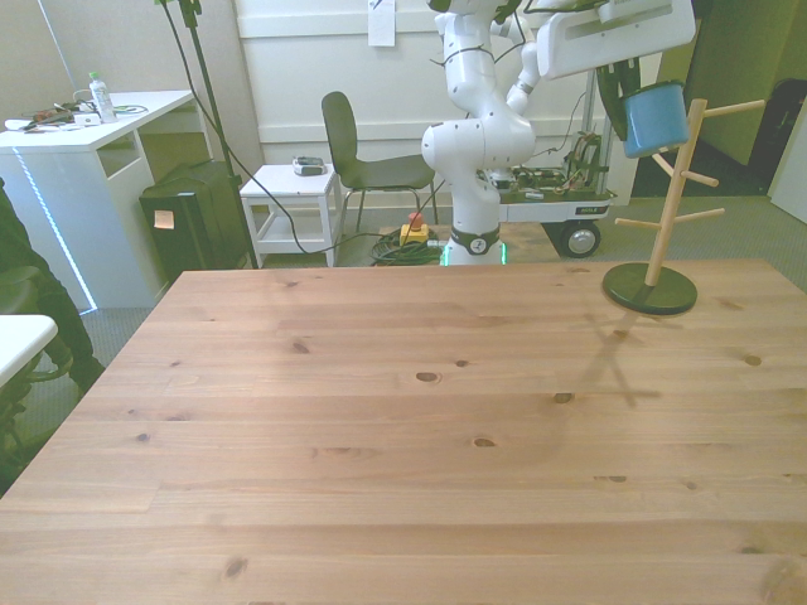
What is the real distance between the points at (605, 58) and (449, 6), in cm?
52.0
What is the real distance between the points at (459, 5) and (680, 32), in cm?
53.2
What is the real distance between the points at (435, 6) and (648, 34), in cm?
53.7
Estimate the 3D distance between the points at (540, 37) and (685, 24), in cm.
18.2
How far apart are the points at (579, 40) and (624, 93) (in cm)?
9.5
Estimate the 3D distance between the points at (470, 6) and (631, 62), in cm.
51.6
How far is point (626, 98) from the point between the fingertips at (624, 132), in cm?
4.4
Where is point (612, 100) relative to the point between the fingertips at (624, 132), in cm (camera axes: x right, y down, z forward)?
-2.6, -3.6, -2.2
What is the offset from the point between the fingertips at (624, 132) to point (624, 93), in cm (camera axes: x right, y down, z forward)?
-0.9, -4.5, -2.1
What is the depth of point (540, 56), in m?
0.65
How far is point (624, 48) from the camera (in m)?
0.64
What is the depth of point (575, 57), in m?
0.64
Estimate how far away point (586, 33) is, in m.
0.63
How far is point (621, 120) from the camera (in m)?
0.67
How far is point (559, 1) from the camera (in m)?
0.61
